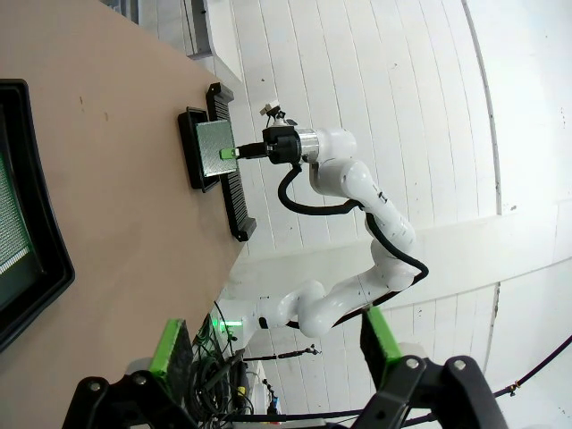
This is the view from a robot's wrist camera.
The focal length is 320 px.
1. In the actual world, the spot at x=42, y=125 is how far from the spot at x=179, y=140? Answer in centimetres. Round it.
Approximately 39 centimetres.
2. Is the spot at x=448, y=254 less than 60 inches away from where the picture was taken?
nope
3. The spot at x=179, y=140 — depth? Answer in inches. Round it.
25 inches.
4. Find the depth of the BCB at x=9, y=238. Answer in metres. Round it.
About 0.20 metres from the camera.
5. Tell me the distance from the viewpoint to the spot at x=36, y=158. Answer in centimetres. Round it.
21 centimetres or so.
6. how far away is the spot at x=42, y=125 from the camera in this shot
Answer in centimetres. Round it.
Roughly 25 centimetres.
